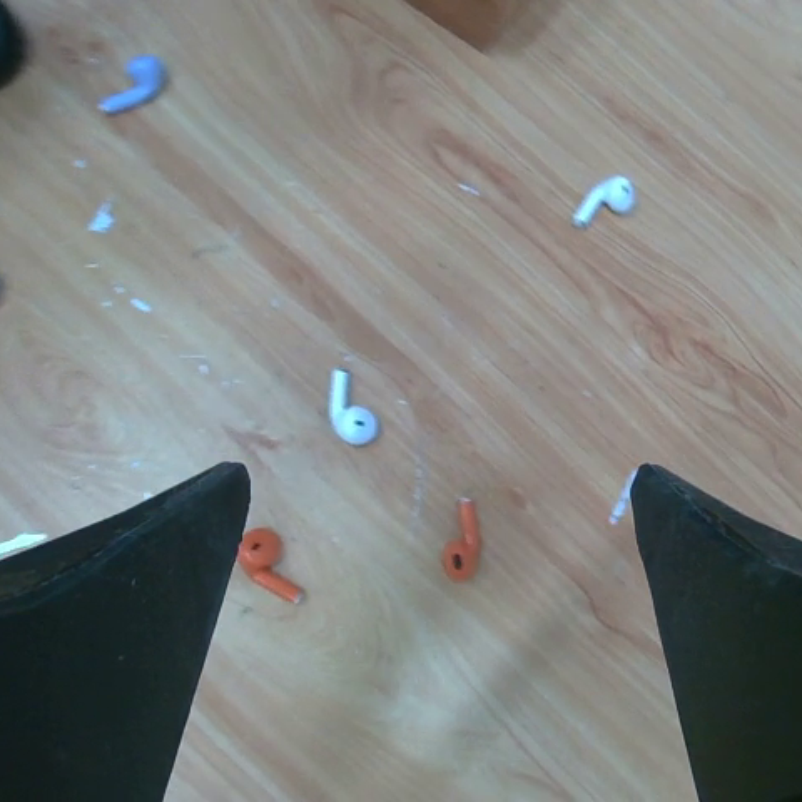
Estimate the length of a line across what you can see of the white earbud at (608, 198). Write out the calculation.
True span ≈ 2.7 cm
Endpoints: (579, 208), (633, 191)
Span in the image = √((633 - 579)² + (208 - 191)²) = 57 px
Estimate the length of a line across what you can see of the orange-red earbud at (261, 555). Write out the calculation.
True span ≈ 2.7 cm
Endpoints: (251, 532), (280, 597)
Span in the image = √((280 - 251)² + (597 - 532)²) = 71 px
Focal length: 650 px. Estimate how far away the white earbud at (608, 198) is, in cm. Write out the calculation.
Depth = focal length × true span / span in the image = 650 × 2.7 / 57 = 30.8 cm
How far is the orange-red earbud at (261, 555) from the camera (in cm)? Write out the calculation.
Depth = focal length × true span / span in the image = 650 × 2.7 / 71 = 24.7 cm
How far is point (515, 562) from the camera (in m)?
0.269
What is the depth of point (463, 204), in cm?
30.0
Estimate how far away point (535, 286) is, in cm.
29.7
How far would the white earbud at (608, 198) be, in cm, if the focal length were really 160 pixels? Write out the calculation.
Depth = focal length × true span / span in the image = 160 × 2.7 / 57 = 7.6 cm
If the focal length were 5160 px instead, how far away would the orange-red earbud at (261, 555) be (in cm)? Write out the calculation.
Depth = focal length × true span / span in the image = 5160 × 2.7 / 71 = 196.2 cm
